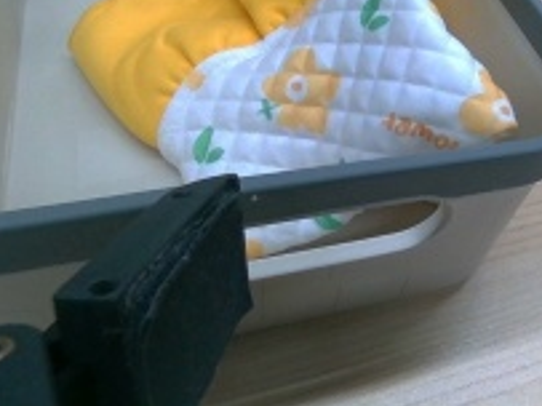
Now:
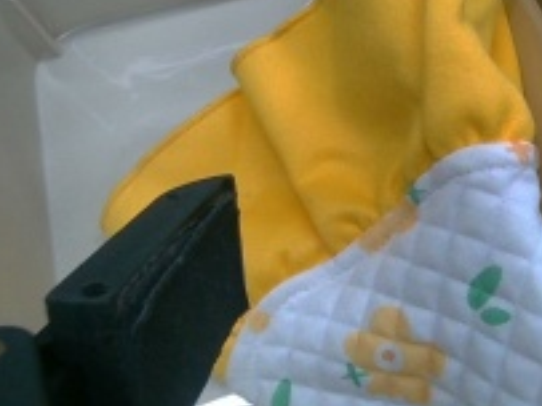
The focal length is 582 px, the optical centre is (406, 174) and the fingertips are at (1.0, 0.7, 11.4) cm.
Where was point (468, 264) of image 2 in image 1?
out of view
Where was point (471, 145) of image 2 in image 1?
out of view
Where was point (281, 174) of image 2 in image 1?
out of view
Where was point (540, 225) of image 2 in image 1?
out of view
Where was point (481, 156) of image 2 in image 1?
out of view
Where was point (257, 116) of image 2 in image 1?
out of view
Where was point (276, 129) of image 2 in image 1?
out of view
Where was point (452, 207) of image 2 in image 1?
out of view
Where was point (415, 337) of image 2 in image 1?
[319, 68]
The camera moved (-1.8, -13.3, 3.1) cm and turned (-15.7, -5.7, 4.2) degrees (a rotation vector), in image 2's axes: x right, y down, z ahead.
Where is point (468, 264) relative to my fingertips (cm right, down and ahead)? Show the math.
Same point in image 1: out of view, so can't triangulate
Depth ≈ 14.2 cm
Right of the camera = (x − centre x) × depth / focal length = (468 − 406) × 14.2 / 582 = 1.5 cm
Down from the camera = (y − centre y) × depth / focal length = (264 − 174) × 14.2 / 582 = 2.2 cm
From the fingertips = (right, down, depth) − fingertips = (1.5, 2.2, 14.2) − (1.0, 0.7, 11.4) = (0.5, 1.5, 2.8) cm
Would closing now pinch that exact spot? no
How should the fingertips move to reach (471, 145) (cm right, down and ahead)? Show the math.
Same point in image 1: out of view, so can't triangulate
Depth ≈ 14.0 cm
Right of the camera = (x − centre x) × depth / focal length = (471 − 406) × 14.0 / 582 = 1.6 cm
Down from the camera = (y − centre y) × depth / focal length = (145 − 174) × 14.0 / 582 = -0.7 cm
From the fingertips = (right, down, depth) − fingertips = (1.6, -0.7, 14.0) − (1.0, 0.7, 11.4) = (0.6, -1.4, 2.6) cm
Would closing now pinch that exact spot? no
